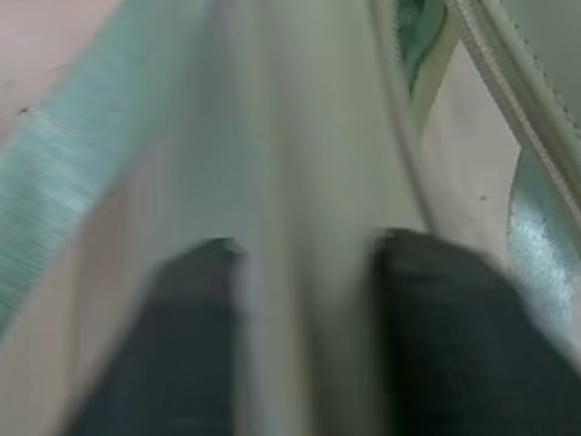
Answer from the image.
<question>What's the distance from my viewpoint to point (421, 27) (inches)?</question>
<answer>About 5.4 in</answer>
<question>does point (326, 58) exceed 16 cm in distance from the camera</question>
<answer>No</answer>
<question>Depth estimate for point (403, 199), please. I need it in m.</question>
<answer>About 0.103 m</answer>
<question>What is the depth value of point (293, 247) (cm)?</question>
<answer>About 9.3 cm</answer>
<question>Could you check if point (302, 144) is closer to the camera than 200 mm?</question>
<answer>Yes</answer>
